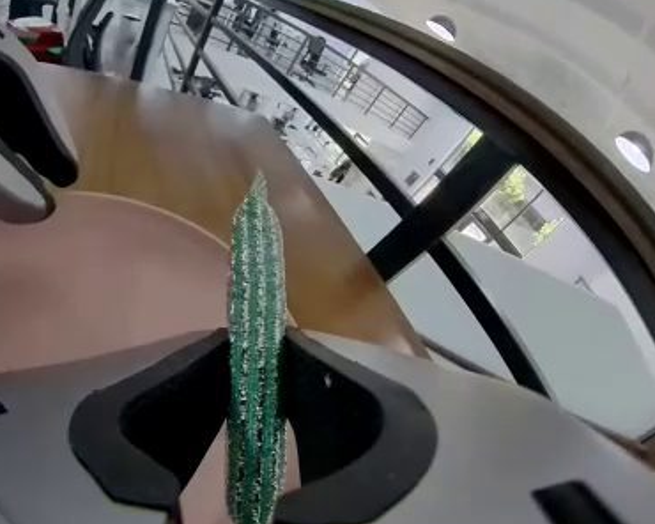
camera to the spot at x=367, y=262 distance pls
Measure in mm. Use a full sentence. The spot at x=367, y=262 lies at roughly 359 mm from the camera.
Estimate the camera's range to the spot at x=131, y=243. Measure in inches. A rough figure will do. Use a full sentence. Along the camera's viewing axis, the spot at x=131, y=243 is 6 in out.
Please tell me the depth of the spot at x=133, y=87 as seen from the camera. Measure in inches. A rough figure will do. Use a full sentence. Seen from the camera, the spot at x=133, y=87 lies at a depth of 11 in.
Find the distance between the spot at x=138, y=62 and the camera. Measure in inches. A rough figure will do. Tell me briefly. The spot at x=138, y=62 sits 23 in from the camera.
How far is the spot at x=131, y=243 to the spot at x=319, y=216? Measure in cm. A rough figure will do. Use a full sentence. In the real scene, the spot at x=131, y=243 and the spot at x=319, y=216 are separated by 25 cm, point to point.
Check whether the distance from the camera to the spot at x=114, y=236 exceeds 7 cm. yes
